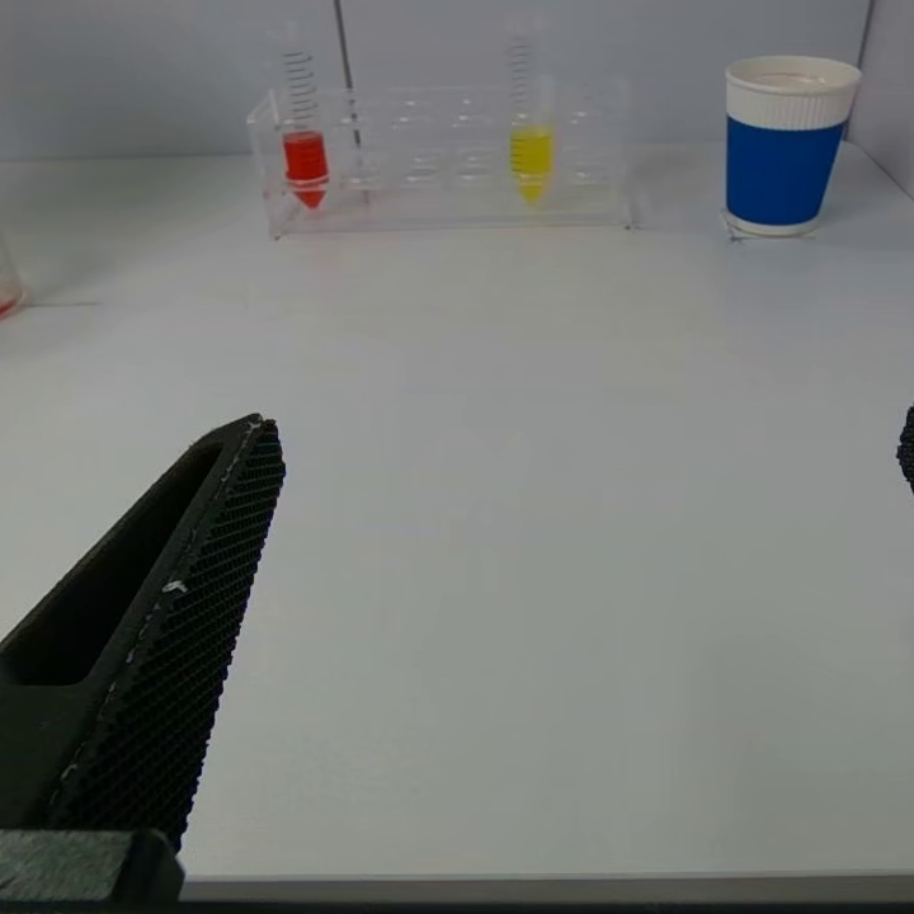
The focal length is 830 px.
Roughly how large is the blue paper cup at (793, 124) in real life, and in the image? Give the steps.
Physical span ≈ 11.1 cm
Endpoints: (793, 56), (793, 234)
Span in pixels = 234 - 56 = 178 px
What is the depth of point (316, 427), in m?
0.38
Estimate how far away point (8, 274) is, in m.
0.47
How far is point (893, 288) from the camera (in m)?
0.47
